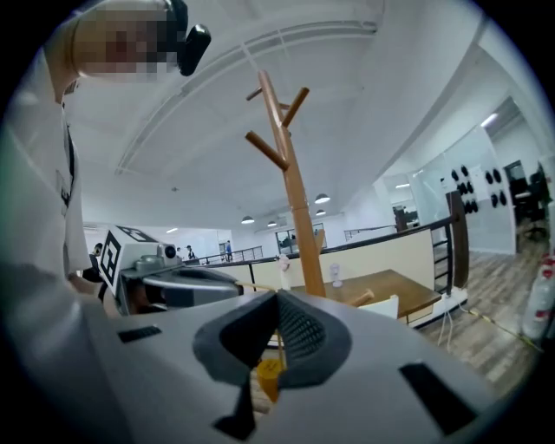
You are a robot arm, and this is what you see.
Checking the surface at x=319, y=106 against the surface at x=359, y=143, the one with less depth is the surface at x=319, y=106.
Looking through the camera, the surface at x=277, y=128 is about 0.25m away.
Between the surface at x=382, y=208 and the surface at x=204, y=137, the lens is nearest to the surface at x=204, y=137.
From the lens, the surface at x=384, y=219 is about 3.02m away.
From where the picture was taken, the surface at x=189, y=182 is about 3.55m away.
